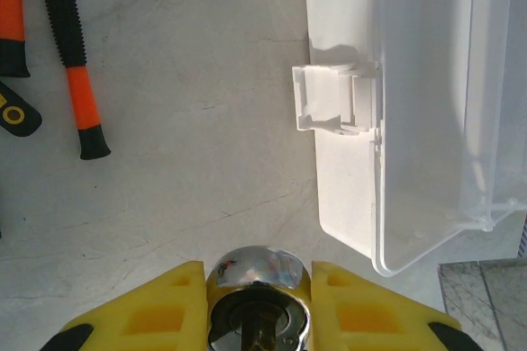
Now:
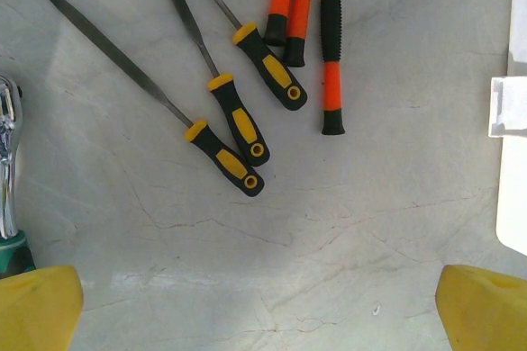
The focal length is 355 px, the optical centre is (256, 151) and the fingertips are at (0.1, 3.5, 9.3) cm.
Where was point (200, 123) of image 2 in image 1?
out of view
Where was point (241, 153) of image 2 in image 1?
out of view
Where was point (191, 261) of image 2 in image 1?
out of view
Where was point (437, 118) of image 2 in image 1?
[237, 117]
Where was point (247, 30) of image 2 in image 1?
out of view
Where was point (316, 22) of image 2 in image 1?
[43, 14]
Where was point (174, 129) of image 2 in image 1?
out of view
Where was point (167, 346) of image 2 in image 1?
out of view
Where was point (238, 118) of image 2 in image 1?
out of view
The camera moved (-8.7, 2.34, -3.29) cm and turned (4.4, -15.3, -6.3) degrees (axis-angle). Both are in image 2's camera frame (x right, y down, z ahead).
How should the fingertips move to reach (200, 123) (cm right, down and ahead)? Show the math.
In image 1: out of view, so can't triangulate
Depth by eye ≈ 21.3 cm
Right of the camera = (x - centre x) · depth / focal length = (200 - 256) · 21.3 / 355 = -3.4 cm
Down from the camera = (y - centre y) · depth / focal length = (123 - 151) · 21.3 / 355 = -1.7 cm
From the fingertips = (right, down, depth) - fingertips = (-3.4, -1.7, 21.3) - (0.1, 3.5, 9.3) = (-3.5, -5.2, 12.0) cm
If I closed now, would that point be between the fingertips? no
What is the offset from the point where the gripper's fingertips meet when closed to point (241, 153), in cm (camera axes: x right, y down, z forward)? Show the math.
In image 1: out of view, so can't triangulate
Depth by eye ≈ 22.5 cm
Right of the camera = (x - centre x) · depth / focal length = (241 - 256) · 22.5 / 355 = -1.0 cm
Down from the camera = (y - centre y) · depth / focal length = (153 - 151) · 22.5 / 355 = 0.1 cm
From the fingertips = (right, down, depth) - fingertips = (-1.0, 0.1, 22.5) - (0.1, 3.5, 9.3) = (-1.1, -3.4, 13.2) cm
If I closed now, would that point be between the fingertips? no
